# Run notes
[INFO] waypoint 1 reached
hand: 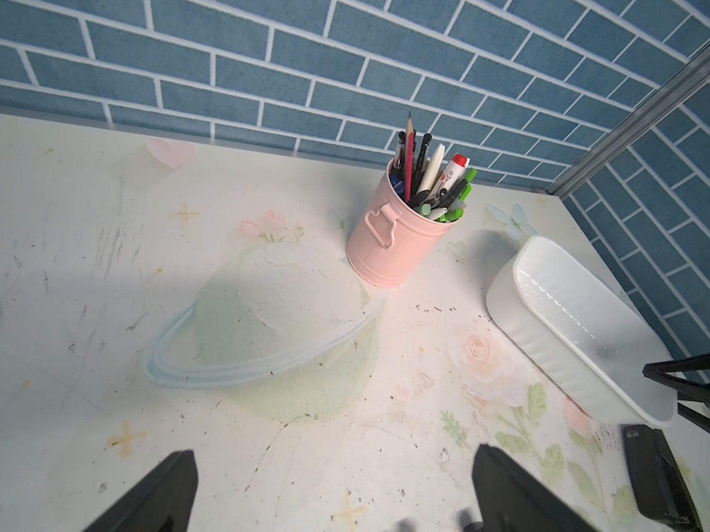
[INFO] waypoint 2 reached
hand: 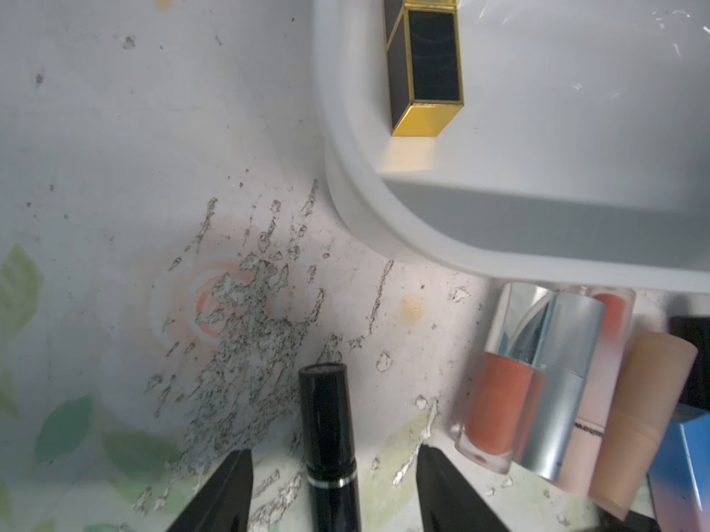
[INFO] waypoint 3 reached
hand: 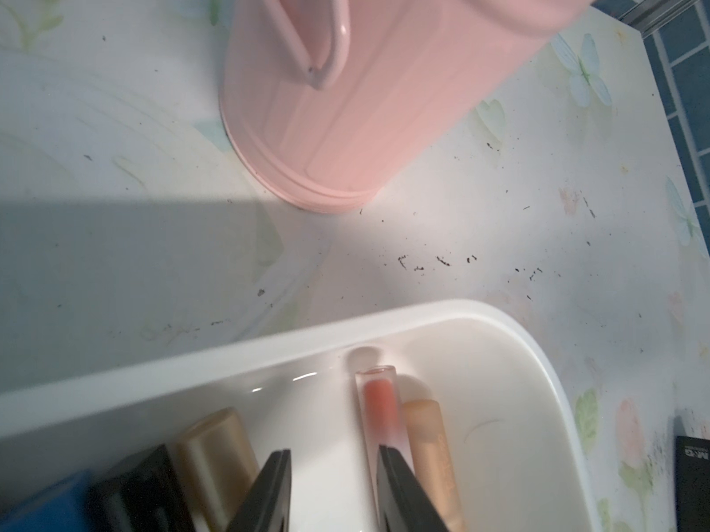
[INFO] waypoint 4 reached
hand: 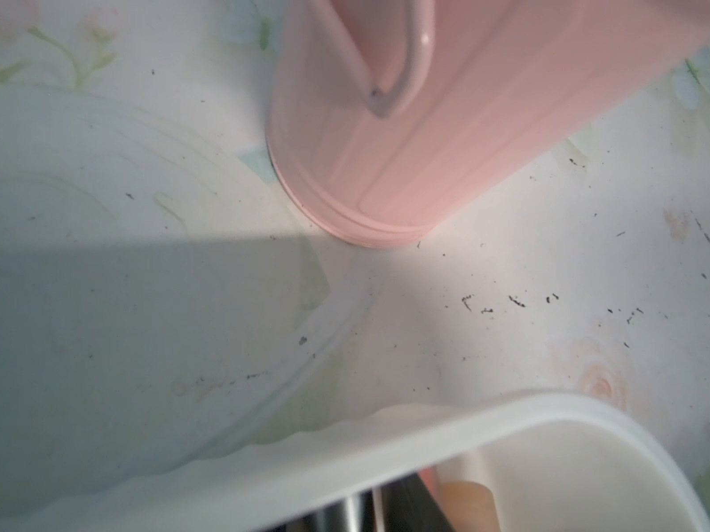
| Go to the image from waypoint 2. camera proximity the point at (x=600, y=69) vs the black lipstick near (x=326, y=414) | The black lipstick near (x=326, y=414) |
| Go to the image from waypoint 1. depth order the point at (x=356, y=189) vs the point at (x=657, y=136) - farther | The point at (x=657, y=136) |
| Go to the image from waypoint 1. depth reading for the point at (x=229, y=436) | 23.3 centimetres |
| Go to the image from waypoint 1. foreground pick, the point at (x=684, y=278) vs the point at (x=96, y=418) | The point at (x=96, y=418) |
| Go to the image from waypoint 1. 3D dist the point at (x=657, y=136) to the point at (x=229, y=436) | 85.3 centimetres |
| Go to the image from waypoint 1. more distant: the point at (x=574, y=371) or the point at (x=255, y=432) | The point at (x=574, y=371) |
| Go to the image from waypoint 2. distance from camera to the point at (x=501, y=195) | 15.3 centimetres |
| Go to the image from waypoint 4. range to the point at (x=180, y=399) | 9.1 centimetres |
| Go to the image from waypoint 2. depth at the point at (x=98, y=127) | 11.7 centimetres |
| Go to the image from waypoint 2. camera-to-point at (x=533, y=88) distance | 16.1 centimetres |
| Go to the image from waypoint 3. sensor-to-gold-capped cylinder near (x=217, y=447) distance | 9.1 centimetres |
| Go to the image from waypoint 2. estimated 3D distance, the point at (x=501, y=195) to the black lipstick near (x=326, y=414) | 12.5 centimetres |
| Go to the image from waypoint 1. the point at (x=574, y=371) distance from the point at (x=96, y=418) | 50.7 centimetres |
